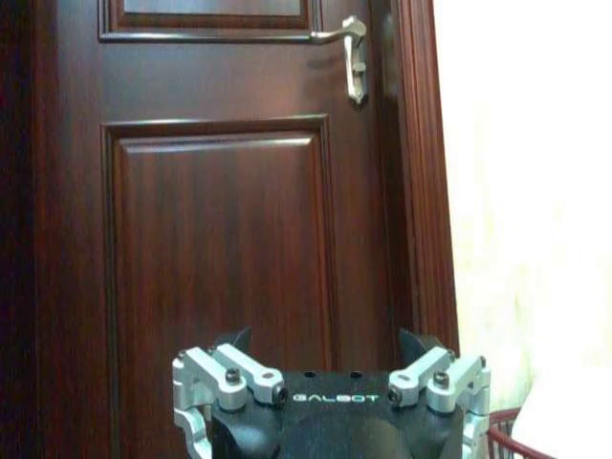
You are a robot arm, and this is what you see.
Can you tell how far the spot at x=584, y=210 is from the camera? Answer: roughly 61.6 cm
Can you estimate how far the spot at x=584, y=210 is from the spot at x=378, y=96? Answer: roughly 44.3 cm
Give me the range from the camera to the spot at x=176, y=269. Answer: roughly 59.6 cm
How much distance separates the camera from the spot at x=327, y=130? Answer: roughly 65.3 cm
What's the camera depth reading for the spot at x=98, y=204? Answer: roughly 57.9 cm
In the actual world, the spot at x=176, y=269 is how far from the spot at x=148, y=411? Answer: roughly 20.4 cm
